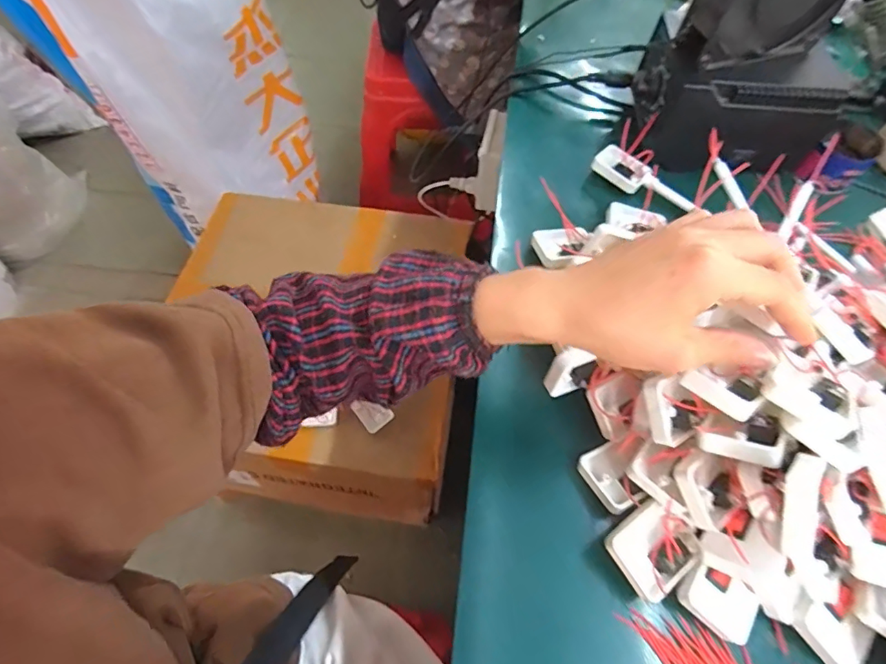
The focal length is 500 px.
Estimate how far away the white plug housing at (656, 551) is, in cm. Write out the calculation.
Endpoints: (684, 520), (625, 579)
True span ≈ 4.8 cm
Span in pixels = √((684 − 625)² + (579 − 520)²) = 83 px
Distance = focal length × true span ÷ span in pixels = 500 × 4.8 ÷ 83 = 28.9 cm
